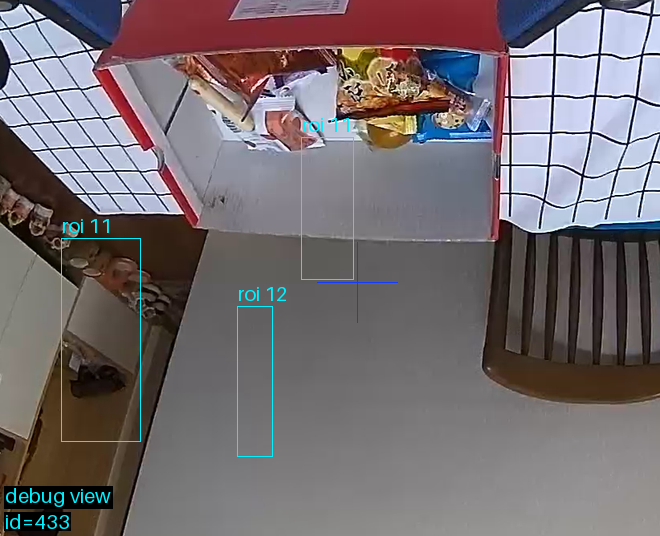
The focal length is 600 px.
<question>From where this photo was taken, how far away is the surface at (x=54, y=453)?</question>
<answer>112.5in</answer>
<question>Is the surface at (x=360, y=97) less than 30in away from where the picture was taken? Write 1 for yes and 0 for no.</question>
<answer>1</answer>
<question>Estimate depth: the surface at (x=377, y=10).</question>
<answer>13.4in</answer>
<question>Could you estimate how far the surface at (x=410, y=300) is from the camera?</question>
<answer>52.1in</answer>
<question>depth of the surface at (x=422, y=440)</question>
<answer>46.0in</answer>
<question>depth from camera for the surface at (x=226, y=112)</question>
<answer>18.1in</answer>
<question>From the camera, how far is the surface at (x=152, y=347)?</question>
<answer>126.3in</answer>
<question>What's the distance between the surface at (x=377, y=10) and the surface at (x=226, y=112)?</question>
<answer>6.6in</answer>
